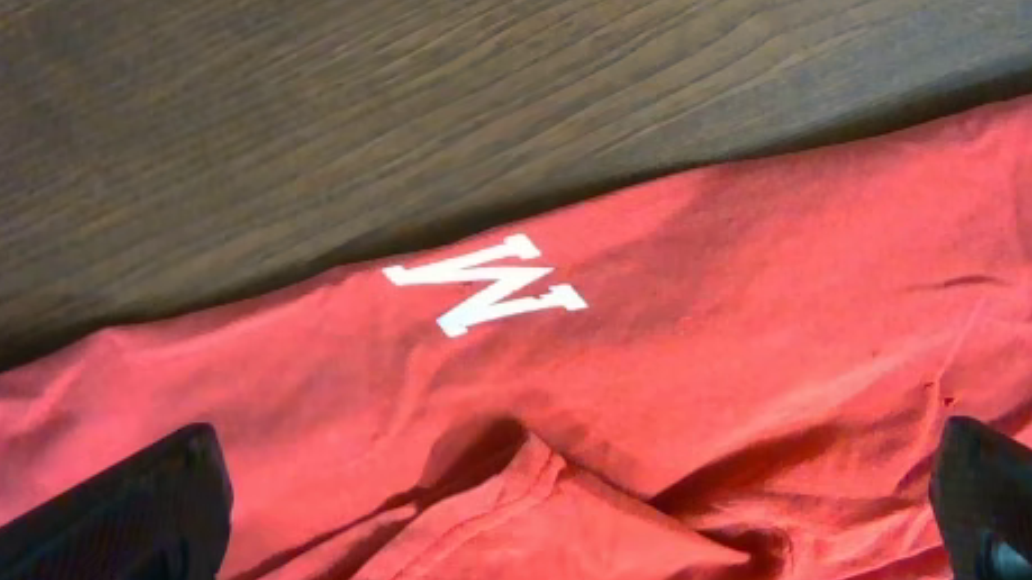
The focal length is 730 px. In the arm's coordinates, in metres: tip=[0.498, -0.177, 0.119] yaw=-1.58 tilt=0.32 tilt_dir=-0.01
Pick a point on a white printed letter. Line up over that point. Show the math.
White printed letter: pixel (486, 304)
Spot straight below the gripper: (582, 267)
Error right in the image: about -0.027 m
Error up in the image: about -0.011 m
Image right, in the arm's axes = (cos(yaw), sin(yaw)) = (cos(-1.58), sin(-1.58)) = (-0.009, -1.000)
Image up, in the arm's axes = (-sin(yaw), cos(yaw)) = (1.000, -0.009)
Move = error right * image right + error up * image up = -0.027 * (-0.009, -1.000) + (-0.011) * (1.000, -0.009) = (-0.011, 0.027) m
New position = tip + move = (0.498, -0.177) + (-0.011, 0.027) = (0.487, -0.150) m
Distance to move = sqrt((-0.011)^2 + 0.027^2) = 0.029 m
Lined up before moving (within 0.02 m)? 0.029 >= 0.02, so no
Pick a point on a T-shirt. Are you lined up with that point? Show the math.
T-shirt: pixel (601, 405)
Spot straight below the gripper: (582, 267)
Error right in the image: about 0.005 m
Error up in the image: about -0.039 m
Image right, in the arm's axes = (cos(yaw), sin(yaw)) = (cos(-1.58), sin(-1.58)) = (-0.009, -1.000)
Image up, in the arm's axes = (-sin(yaw), cos(yaw)) = (1.000, -0.009)
Move = error right * image right + error up * image up = 0.005 * (-0.009, -1.000) + (-0.039) * (1.000, -0.009) = (-0.039, -0.005) m
New position = tip + move = (0.498, -0.177) + (-0.039, -0.005) = (0.459, -0.182) m
Distance to move = sqrt((-0.039)^2 + (-0.005)^2) = 0.039 m
Lined up (within 0.02 m)? 0.039 >= 0.02, so no
